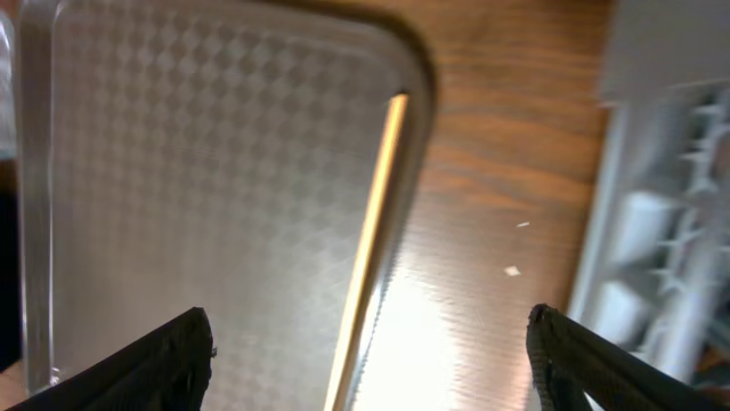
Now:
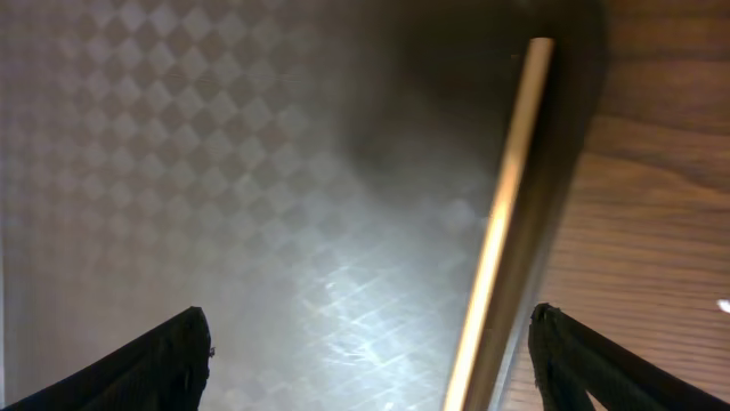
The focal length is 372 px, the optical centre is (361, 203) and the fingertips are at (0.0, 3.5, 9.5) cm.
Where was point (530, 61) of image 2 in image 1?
[392, 111]
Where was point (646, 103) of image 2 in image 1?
[464, 138]
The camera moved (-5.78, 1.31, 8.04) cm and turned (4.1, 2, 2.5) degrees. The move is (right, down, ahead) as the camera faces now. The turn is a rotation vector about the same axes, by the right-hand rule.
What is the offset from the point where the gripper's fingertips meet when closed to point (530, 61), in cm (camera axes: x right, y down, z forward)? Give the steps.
In image 1: (392, 111)
Lens distortion: small
Corrected for the turn = (392, 111) rotated by (-4.1, -2, -2.5) degrees = (375, 138)
Parallax in x = 375 − 530 = -155 px
Pixels from centre = 375 − 361 = 14 px
Depth = (focal length × move right − pixels from centre × move ahead) / parallax = (372 × (-5.78) − 14 × 8.04) / (-155) = (-2150.16 − 112.56) / (-155) = -2262.72 / (-155) = 14.6 cm
Right of the camera = (x − centre x) × depth / focal length = (530 − 361) × 14.6 / 372 = 6.6 cm
Down from the camera = (y − centre y) × depth / focal length = (61 − 203) × 14.6 / 372 = -5.6 cm
From the fingertips = (right, down, depth) − fingertips = (6.6, -5.6, 14.6) − (0.0, 3.5, 9.5) = (6.6, -9.1, 5.1) cm
Between the fingers? no
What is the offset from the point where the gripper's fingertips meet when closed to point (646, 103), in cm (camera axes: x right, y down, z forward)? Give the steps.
In image 1: (464, 138)
Lens distortion: small
Corrected for the turn = (464, 138) rotated by (-4.1, -2, -2.5) degrees = (447, 162)
Parallax in x = 447 − 646 = -199 px
Pixels from centre = 447 − 361 = 86 px
Depth = (focal length × move right − pixels from centre × move ahead) / parallax = (372 × (-5.78) − 86 × 8.04) / (-199) = (-2150.16 − 691.44) / (-199) = -2841.6 / (-199) = 14.3 cm
Right of the camera ≈ 11.1 cm
Down from the camera ≈ -3.9 cm
From the fingertips = (right, down, depth) − fingertips = (11.1, -3.9, 14.3) − (0.0, 3.5, 9.5) = (11.1, -7.4, 4.8) cm
Between the fingers? no
